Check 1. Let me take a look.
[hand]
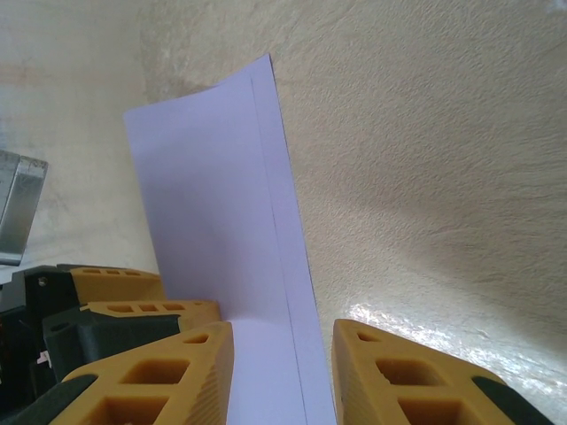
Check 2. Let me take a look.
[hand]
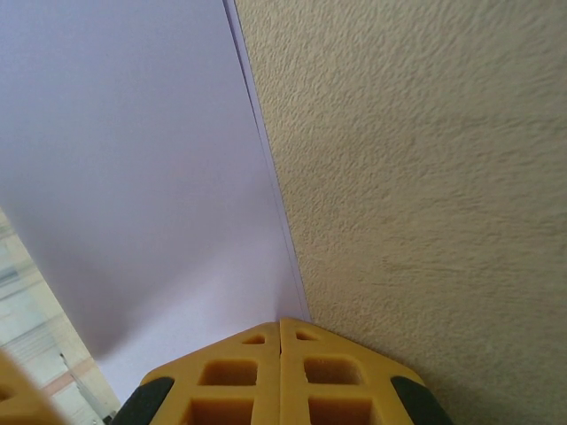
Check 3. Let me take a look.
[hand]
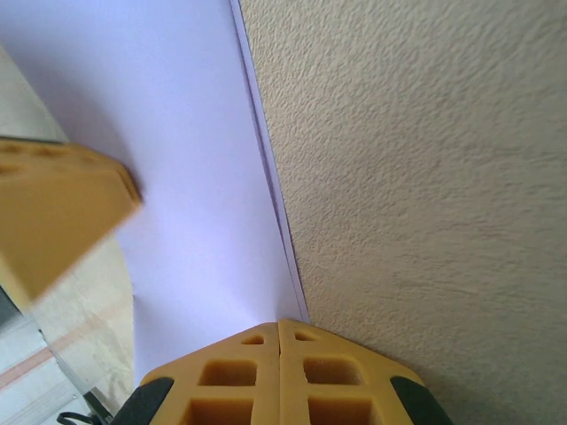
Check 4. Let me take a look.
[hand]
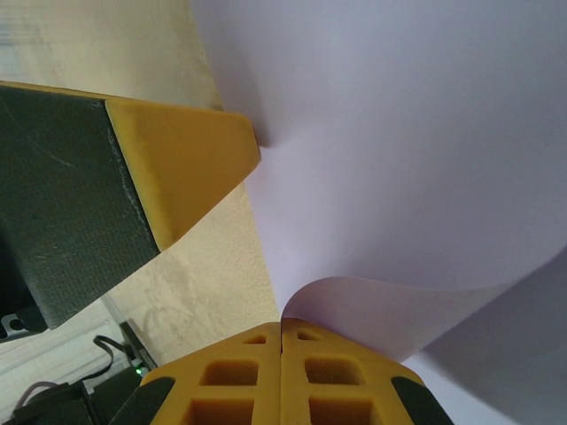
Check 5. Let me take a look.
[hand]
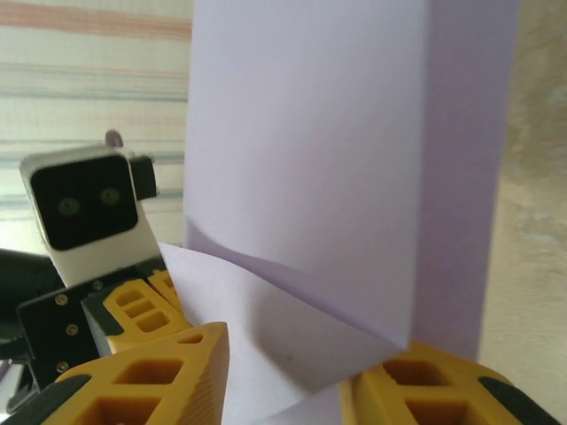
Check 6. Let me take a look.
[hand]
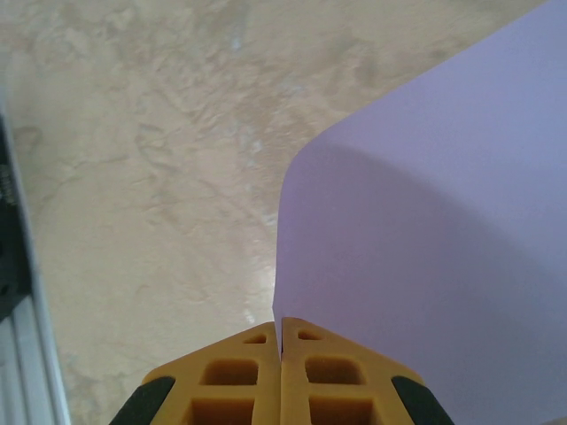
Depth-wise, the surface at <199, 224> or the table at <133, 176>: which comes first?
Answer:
the surface at <199, 224>
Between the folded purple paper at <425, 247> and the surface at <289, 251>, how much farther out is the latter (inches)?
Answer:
~1.1in
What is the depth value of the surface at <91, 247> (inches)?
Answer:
~9.0in
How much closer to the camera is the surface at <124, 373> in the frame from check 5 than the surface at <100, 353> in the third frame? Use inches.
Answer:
9.0in
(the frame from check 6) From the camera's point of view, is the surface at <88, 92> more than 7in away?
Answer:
yes
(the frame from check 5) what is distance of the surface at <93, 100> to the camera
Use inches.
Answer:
~23.0in
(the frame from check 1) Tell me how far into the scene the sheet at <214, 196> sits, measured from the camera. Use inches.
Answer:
~7.0in
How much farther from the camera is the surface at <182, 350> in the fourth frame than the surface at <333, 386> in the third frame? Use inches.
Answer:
9.1in
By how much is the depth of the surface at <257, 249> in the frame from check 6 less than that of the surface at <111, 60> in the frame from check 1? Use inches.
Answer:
2.6in
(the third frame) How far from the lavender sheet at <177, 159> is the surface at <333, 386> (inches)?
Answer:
~2.5in
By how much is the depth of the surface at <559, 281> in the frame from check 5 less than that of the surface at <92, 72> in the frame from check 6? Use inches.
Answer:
3.9in
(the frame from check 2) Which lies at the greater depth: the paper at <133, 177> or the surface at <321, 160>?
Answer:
the paper at <133, 177>
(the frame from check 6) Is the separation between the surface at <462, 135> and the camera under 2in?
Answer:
no
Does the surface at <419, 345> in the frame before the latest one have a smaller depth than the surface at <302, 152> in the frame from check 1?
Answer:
yes
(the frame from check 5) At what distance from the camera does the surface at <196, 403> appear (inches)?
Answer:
~2.6in
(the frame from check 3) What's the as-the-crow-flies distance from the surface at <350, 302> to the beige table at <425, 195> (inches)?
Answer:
~1.2in
